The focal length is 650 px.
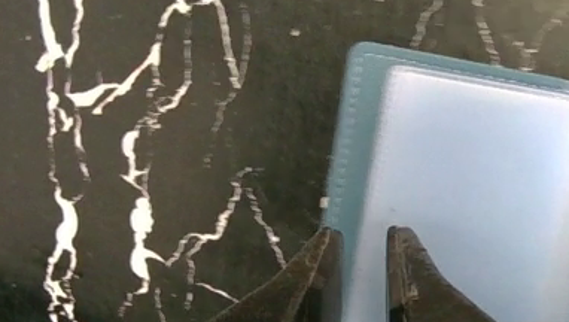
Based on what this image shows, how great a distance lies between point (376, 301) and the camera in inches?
7.71

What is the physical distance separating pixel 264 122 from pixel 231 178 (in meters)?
0.022

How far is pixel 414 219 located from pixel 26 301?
0.537 feet

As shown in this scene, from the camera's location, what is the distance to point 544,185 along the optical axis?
0.167 meters

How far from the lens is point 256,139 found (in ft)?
0.693

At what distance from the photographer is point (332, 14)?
19.3 centimetres

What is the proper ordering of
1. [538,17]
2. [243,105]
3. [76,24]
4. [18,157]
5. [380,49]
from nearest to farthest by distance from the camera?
[538,17]
[380,49]
[243,105]
[76,24]
[18,157]

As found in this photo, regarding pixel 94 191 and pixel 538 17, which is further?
pixel 94 191

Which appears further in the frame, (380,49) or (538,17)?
(380,49)

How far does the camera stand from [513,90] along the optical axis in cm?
16.9

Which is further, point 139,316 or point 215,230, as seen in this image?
point 139,316

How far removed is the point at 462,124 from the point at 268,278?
0.084 metres

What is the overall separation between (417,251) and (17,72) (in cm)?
18.6

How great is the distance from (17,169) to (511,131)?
184 millimetres

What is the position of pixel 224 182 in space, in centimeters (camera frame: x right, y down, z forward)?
(-1.9, 0.7, 21.9)

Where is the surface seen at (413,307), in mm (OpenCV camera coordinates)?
(19, 22, 93)

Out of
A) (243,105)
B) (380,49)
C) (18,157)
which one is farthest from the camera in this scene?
(18,157)

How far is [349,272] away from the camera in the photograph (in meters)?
0.198

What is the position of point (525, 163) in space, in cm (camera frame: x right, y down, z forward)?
(6.6, 0.1, 16.9)

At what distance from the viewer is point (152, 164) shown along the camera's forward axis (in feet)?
0.760

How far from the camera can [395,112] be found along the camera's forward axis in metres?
0.185

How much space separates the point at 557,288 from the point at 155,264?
13.7 cm

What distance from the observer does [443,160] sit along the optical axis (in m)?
0.180
